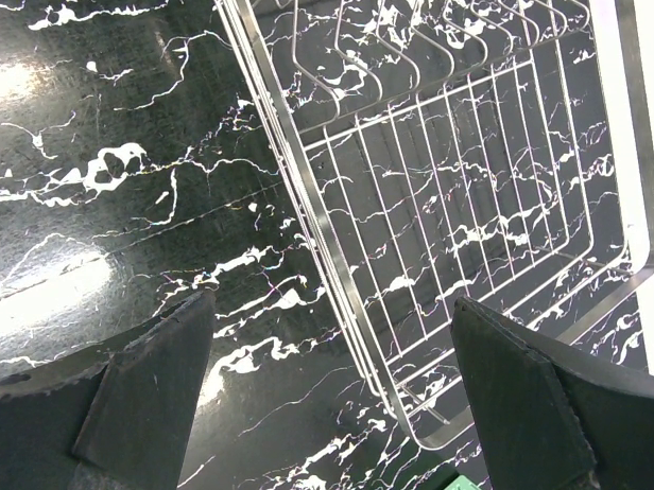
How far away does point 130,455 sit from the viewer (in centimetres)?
9.0

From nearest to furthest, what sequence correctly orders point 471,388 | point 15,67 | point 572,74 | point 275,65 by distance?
1. point 471,388
2. point 15,67
3. point 275,65
4. point 572,74

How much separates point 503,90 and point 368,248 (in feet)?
0.719

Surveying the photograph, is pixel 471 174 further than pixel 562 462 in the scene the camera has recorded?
Yes

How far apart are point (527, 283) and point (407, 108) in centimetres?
24.2

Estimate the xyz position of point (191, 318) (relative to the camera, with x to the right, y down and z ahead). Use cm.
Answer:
(-4.1, 2.3, 12.7)

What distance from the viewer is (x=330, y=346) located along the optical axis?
0.360 meters

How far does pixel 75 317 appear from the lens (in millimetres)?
275

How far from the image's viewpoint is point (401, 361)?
0.394 meters

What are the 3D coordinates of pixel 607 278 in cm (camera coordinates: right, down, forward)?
(36.3, 4.3, 52.5)

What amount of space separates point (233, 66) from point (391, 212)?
0.575 ft

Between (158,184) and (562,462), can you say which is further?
(158,184)

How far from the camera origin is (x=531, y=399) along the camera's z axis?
0.282ft

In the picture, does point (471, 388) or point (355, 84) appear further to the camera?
point (355, 84)

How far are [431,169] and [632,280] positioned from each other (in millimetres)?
206

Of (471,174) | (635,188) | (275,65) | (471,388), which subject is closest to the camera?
(471,388)

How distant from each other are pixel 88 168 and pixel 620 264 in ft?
1.983

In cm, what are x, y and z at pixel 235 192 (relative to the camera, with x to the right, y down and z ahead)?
(-6.8, -3.9, 31.2)

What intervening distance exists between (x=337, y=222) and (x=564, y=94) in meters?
0.313

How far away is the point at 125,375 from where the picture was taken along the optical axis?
89mm

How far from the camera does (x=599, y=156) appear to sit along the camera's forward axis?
49.2cm

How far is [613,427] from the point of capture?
6.0cm

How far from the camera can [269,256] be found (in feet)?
1.076
